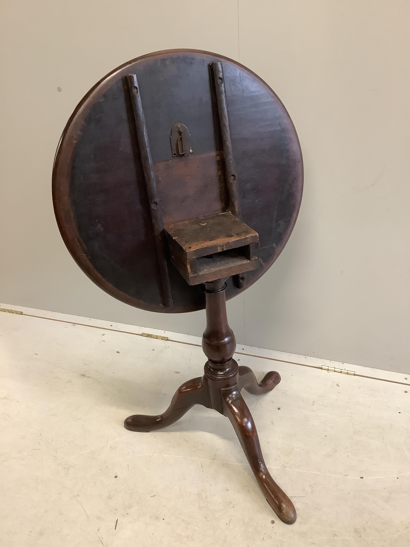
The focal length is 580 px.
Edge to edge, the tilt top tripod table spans 0.5 meters.
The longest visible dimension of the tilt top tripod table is 1.1 meters.
